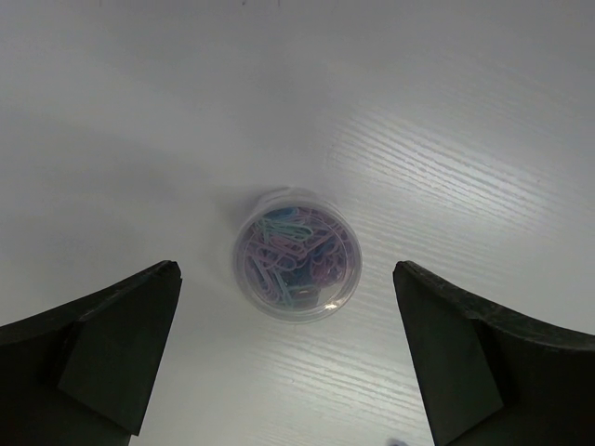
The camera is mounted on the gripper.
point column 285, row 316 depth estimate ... 17.1 cm
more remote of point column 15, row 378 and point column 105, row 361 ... point column 105, row 361
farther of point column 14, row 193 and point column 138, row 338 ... point column 14, row 193
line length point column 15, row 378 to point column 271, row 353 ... 16.6 cm
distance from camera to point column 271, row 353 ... 22.1 cm
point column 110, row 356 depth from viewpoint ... 9.8 cm
